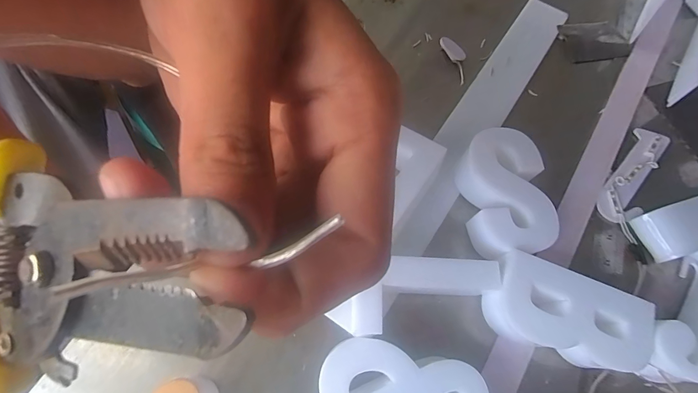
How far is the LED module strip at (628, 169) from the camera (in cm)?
36.0
